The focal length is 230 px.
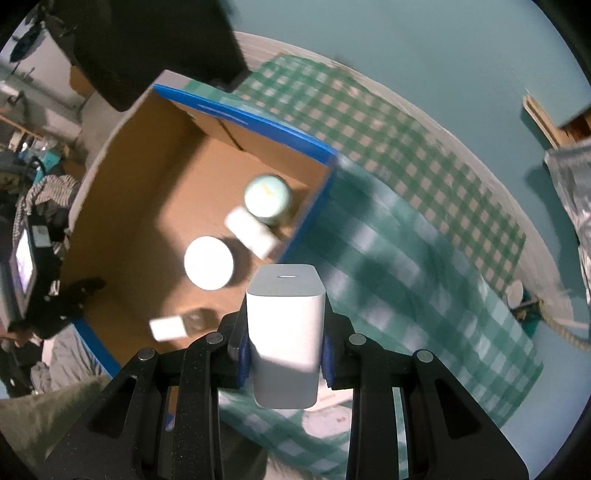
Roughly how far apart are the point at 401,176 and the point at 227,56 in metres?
0.884

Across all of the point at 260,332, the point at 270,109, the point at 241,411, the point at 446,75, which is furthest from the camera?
the point at 270,109

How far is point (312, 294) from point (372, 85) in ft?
2.462

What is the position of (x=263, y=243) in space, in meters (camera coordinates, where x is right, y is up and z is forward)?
(-0.023, -0.005, 0.233)

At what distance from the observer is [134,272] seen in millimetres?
280

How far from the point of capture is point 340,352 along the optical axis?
0.238ft

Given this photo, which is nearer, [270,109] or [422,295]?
[422,295]

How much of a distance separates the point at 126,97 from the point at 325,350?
1.091 metres

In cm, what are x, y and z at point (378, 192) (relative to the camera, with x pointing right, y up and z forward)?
(10.7, 5.4, 24.8)

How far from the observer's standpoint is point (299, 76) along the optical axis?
0.636 m

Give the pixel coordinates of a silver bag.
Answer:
(576,184)

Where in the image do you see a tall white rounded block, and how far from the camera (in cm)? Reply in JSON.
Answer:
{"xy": [284, 332], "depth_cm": 7.5}

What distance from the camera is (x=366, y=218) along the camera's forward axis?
0.249 metres

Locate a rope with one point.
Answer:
[564,331]

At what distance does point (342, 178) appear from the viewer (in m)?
0.255

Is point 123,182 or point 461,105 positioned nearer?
point 123,182

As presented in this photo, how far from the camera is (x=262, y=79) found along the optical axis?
0.653 m

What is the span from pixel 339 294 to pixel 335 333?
0.171 m

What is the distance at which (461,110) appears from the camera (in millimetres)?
400

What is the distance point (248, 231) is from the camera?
23.5 cm
